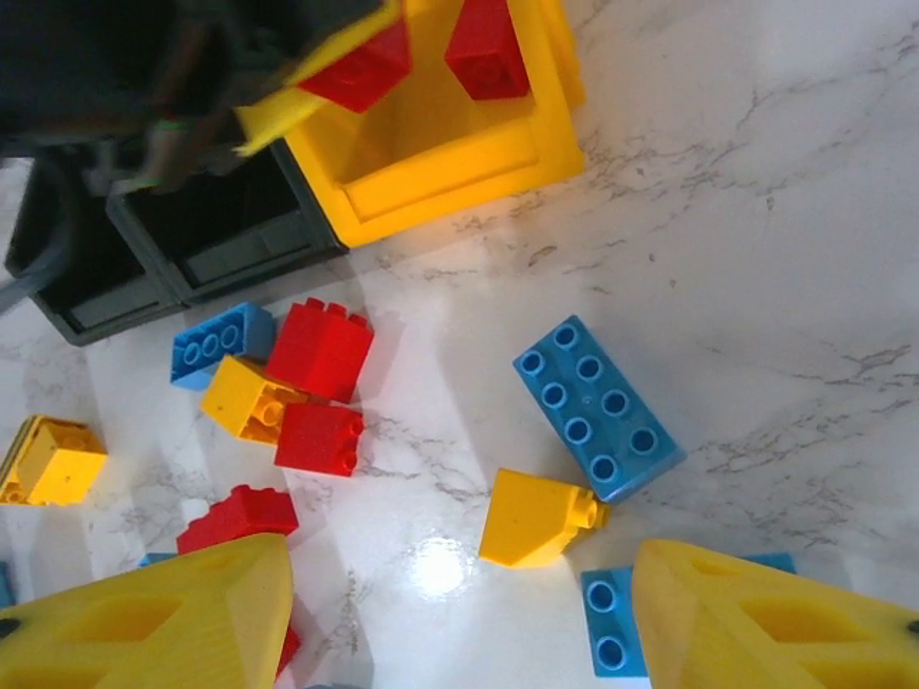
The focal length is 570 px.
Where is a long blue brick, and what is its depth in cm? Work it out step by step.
Position in the image: (598, 415)
Endpoints: (538, 341), (648, 483)
Apparent size = sqrt((648 - 538)^2 + (483 - 341)^2) = 180 px
Real size: about 6.5 cm
Depth = focal length * real size / apparent size = 570 * 6.5 / 180 = 20.6 cm
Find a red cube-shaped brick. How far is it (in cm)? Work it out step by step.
Position in the image: (323, 343)
Endpoints: (305, 391), (336, 304)
Apparent size = sqrt((336 - 305)^2 + (391 - 304)^2) = 92 px
Real size: about 4.4 cm
Depth = focal length * real size / apparent size = 570 * 4.4 / 92 = 27.3 cm
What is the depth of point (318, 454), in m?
0.263
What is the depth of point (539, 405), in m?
0.211
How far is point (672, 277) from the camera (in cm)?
22.0
